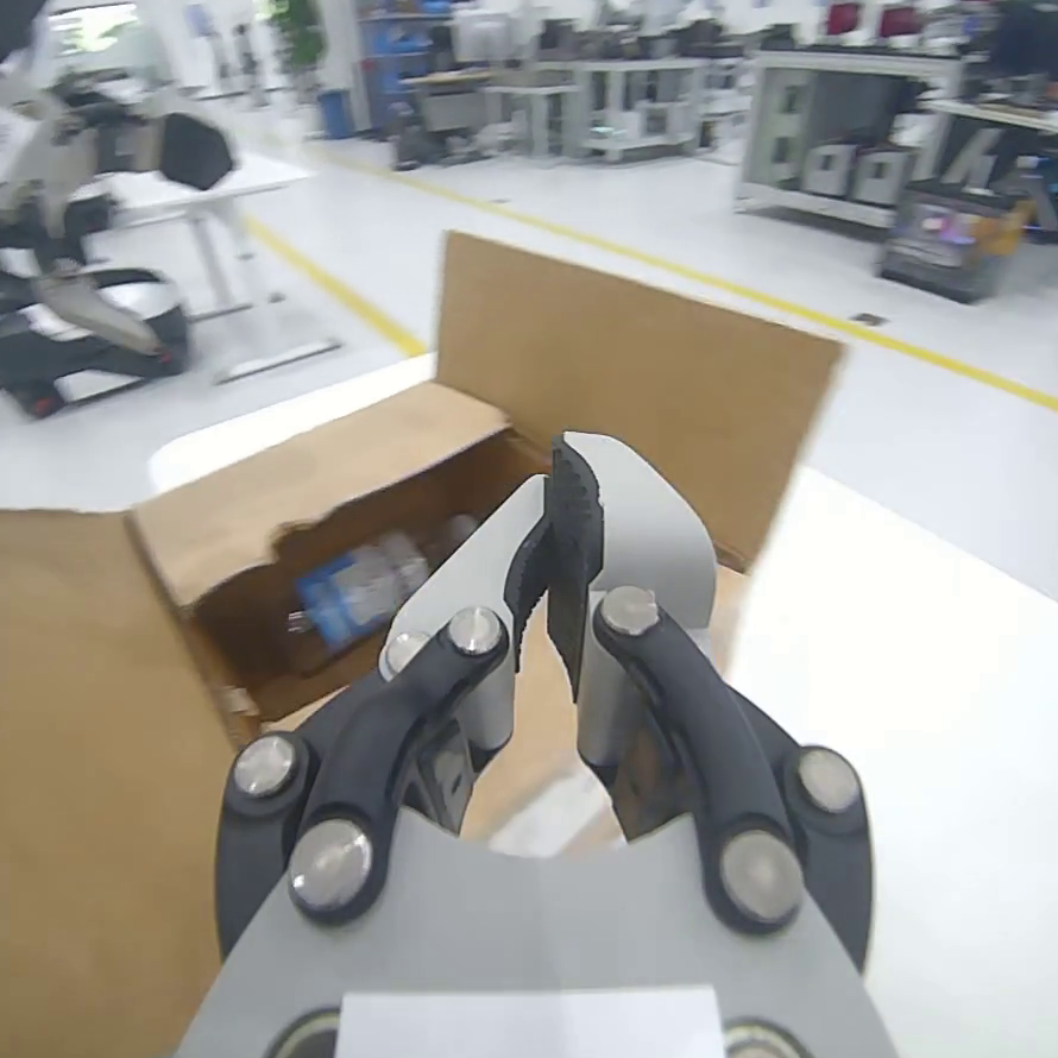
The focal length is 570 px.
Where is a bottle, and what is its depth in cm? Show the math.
Pixel: (353, 577)
Edges: (286, 638), (469, 516)
Apparent size = √((469 − 286)² + (638 − 516)²) = 220 px
Actual size ≈ 17.1 cm
Depth = focal length × actual size / apparent size = 570 × 17.1 / 220 = 44.3 cm
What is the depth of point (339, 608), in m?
0.428
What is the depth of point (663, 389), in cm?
32.0
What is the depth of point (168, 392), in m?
2.028
